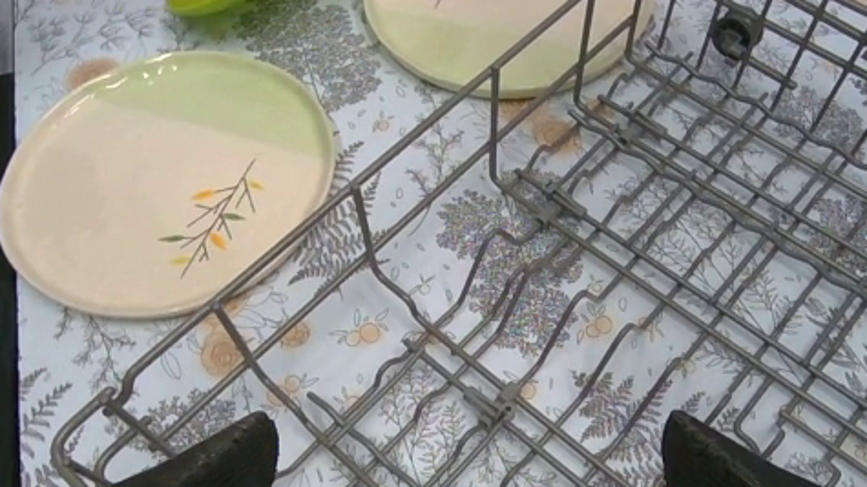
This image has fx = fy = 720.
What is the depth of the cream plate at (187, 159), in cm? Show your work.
Real size ≈ 21.0 cm
Edges: (33, 285), (286, 72)
Size in the image = sqrt((286 - 33)^2 + (285 - 72)^2) = 331 px
Distance from the camera = focal length * real size / size in the image = 720 * 21.0 / 331 = 45.7 cm
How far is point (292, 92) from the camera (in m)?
0.481
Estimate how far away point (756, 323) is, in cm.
40.1
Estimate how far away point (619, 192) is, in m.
0.446
